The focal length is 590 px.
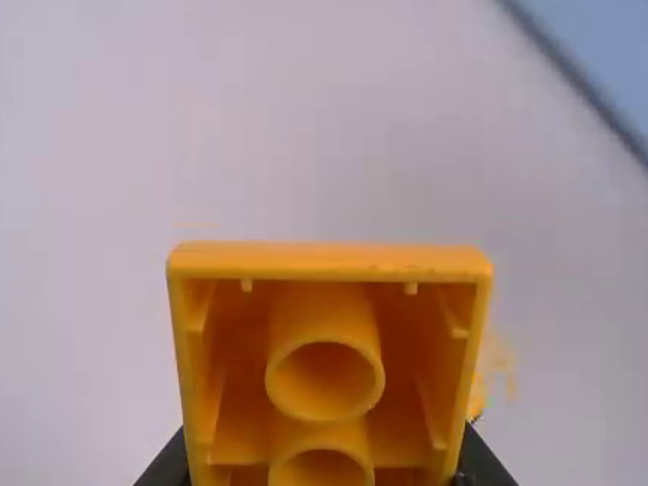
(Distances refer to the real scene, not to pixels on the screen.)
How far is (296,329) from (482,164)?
1.296ft

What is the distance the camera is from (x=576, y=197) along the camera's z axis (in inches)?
18.43

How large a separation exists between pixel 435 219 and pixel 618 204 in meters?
0.198

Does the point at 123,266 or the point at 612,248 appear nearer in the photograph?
the point at 123,266

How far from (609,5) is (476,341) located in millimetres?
679

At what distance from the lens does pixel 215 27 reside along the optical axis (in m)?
0.376

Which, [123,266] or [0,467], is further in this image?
[123,266]

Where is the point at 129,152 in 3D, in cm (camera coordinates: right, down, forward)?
(-10.5, -4.9, 31.1)

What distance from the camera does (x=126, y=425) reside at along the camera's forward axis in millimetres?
255

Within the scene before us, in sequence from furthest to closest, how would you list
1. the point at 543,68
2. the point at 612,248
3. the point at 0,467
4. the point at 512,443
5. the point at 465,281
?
the point at 543,68, the point at 612,248, the point at 512,443, the point at 0,467, the point at 465,281

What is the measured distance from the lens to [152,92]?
333mm

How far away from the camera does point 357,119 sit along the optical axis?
39.8 centimetres

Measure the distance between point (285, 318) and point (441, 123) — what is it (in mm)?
390

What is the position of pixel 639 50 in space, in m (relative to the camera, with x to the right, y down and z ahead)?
(0.318, -0.195, 0.594)

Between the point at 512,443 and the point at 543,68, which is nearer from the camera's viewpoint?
the point at 512,443

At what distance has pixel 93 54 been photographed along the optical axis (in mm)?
327

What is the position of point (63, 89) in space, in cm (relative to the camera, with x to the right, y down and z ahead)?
(-14.1, -8.3, 30.9)

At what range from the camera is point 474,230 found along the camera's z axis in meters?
0.402

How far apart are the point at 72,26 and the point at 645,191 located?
47.0 centimetres

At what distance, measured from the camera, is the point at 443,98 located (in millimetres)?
447

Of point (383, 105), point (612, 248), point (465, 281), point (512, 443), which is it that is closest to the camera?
point (465, 281)

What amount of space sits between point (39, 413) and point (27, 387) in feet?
0.039

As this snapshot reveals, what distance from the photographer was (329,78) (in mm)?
402
